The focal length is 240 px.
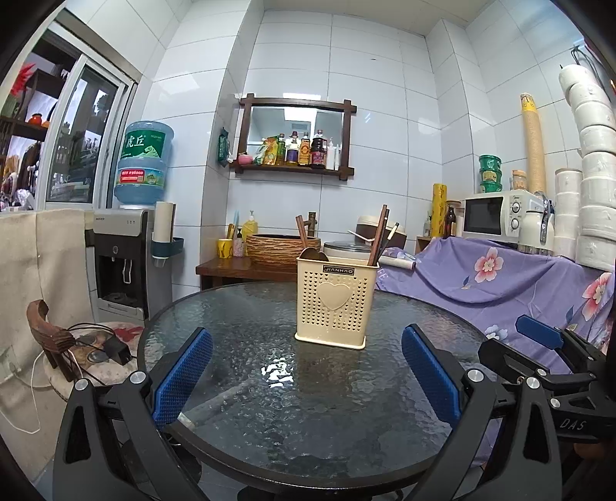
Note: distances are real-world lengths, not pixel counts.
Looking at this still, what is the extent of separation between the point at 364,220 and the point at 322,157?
0.45 m

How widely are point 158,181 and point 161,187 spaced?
0.158 ft

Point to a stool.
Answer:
(96, 351)

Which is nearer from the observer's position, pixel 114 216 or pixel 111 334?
pixel 111 334

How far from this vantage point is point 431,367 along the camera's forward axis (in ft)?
0.26

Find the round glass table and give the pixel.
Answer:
[246, 385]

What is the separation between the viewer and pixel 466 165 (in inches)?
46.20

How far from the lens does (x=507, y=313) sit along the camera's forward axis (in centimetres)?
60.5

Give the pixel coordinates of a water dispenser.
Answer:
(127,254)

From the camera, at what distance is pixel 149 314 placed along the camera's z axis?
33.83 inches

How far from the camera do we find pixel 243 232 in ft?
4.56

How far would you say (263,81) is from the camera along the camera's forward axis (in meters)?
1.32

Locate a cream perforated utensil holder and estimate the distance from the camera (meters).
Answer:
(333,303), 0.405 meters

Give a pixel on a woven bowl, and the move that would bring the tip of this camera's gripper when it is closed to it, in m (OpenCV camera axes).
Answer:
(281, 247), offset (-0.116, -0.088, 0.928)

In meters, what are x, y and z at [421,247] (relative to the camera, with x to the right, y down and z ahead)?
(0.781, -0.082, 1.490)

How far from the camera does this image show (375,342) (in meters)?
0.44

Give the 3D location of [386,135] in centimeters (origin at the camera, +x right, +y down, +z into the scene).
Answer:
(54.8, -86.0, 142.0)

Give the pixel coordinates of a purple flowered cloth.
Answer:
(501, 278)

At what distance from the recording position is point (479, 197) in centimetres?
98.1

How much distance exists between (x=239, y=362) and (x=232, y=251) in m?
1.07

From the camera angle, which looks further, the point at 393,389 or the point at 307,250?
the point at 307,250

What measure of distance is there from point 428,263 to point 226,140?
125.4 cm

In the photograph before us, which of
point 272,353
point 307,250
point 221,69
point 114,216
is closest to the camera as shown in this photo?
point 272,353
